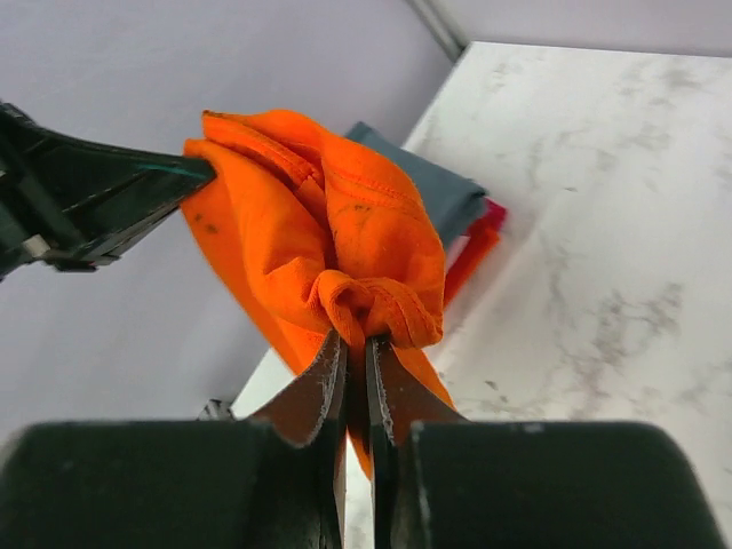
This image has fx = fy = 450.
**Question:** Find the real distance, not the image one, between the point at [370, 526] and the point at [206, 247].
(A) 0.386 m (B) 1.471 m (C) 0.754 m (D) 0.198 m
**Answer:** (A)

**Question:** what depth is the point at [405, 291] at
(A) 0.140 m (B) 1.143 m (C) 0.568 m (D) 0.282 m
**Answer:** (A)

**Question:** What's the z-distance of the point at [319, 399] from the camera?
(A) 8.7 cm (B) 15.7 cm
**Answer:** (A)

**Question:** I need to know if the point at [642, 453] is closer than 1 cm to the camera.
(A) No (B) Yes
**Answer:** (A)

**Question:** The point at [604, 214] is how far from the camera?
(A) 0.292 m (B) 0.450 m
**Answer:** (B)

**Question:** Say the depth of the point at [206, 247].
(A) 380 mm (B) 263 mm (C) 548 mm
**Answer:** (B)

